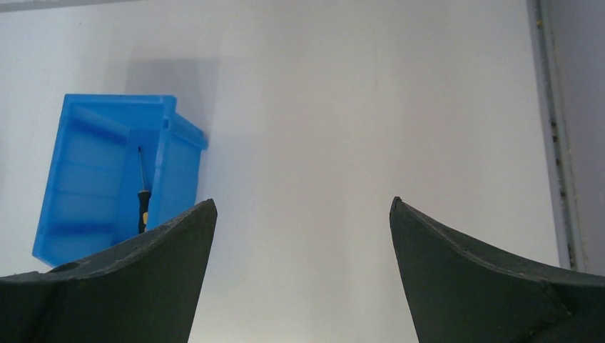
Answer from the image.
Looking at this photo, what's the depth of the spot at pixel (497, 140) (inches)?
16.5 inches from the camera.

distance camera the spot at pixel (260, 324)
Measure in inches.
Around 16.5 inches.

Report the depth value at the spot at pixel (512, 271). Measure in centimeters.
Close to 6.6 centimeters.

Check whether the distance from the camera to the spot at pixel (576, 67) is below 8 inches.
no

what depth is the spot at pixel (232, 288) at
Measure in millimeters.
It's about 433 millimeters away.

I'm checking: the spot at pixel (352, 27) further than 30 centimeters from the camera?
yes

